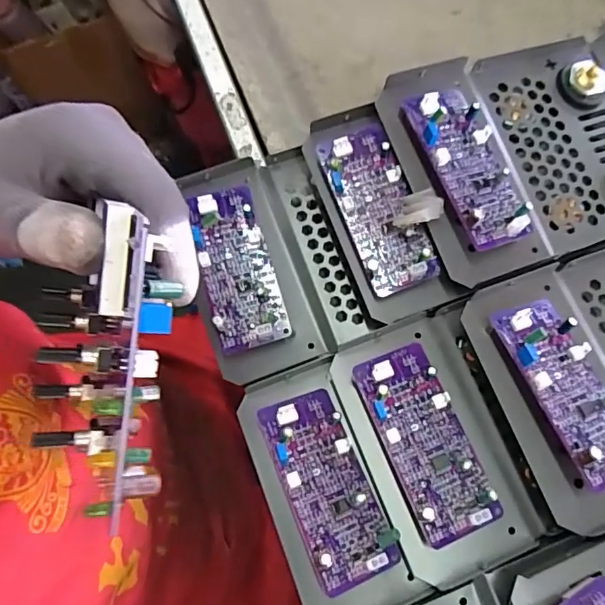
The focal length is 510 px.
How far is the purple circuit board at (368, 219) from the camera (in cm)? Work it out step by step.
Edges: (347, 122), (417, 286)
True size ≈ 11.9 cm
Apparent size = sqrt((417 - 347)^2 + (286 - 122)^2) = 178 px
Depth = focal length * true size / apparent size = 510 * 11.9 / 178 = 34.1 cm
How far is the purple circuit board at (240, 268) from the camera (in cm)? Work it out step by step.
Edges: (211, 191), (259, 348)
True size ≈ 11.2 cm
Apparent size = sqrt((259 - 211)^2 + (348 - 191)^2) = 164 px
Depth = focal length * true size / apparent size = 510 * 11.2 / 164 = 34.8 cm
